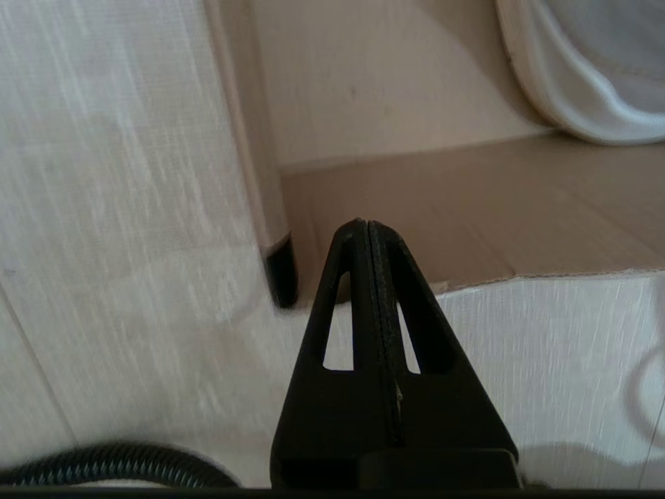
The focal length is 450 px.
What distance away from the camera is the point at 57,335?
260 millimetres

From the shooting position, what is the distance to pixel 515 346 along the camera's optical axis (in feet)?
1.058

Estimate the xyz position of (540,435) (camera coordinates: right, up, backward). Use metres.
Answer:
(0.168, -0.151, -0.362)

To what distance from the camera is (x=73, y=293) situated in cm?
25.1

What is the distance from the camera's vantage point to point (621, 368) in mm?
349

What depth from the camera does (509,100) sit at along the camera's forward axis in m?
0.252

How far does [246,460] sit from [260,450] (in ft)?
0.042

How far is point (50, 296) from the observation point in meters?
0.249

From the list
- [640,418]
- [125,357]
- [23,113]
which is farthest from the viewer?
[640,418]

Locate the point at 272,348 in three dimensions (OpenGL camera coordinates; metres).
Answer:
(-0.039, -0.064, -0.289)

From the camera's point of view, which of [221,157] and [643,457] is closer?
[221,157]

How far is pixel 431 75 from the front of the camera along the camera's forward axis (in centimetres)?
24.4

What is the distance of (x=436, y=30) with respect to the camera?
0.774 feet

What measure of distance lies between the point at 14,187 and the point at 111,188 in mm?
46

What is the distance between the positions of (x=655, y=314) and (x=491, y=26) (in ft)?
0.814

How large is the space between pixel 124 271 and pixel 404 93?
0.184m

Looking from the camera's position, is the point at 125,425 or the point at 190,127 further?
the point at 125,425

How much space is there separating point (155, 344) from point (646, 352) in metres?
0.361

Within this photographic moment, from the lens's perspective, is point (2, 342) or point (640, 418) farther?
point (640, 418)

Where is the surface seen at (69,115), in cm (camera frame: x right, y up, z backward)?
(-12.8, 6.5, -21.6)

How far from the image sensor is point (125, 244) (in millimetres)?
245

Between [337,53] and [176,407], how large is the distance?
0.239m

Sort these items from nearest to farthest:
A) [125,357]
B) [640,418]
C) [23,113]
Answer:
[23,113] → [125,357] → [640,418]
